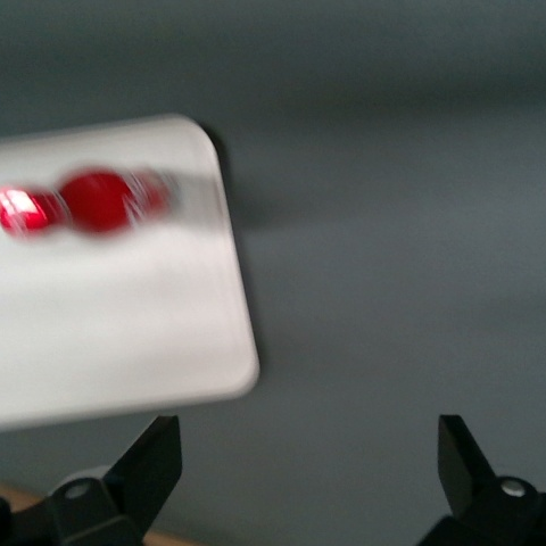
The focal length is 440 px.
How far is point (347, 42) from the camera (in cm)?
37.9
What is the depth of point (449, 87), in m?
0.389
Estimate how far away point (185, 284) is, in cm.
42.0
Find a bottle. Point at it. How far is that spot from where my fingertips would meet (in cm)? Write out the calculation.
Where the fingertips would meet: pixel (304, 424), depth ≈ 15.5 cm
Bottle: pixel (97, 199), depth ≈ 28.3 cm
Ahead = object depth - fingertip depth = 28.3 - 15.5 = 12.8 cm
Right of the fingertips ≈ -14.3 cm
Down from the fingertips ≈ -10.1 cm
Distance = √(ahead² + right² + down²) = √(12.8² + (-14.3)² + (-10.1)²) = 21.7 cm
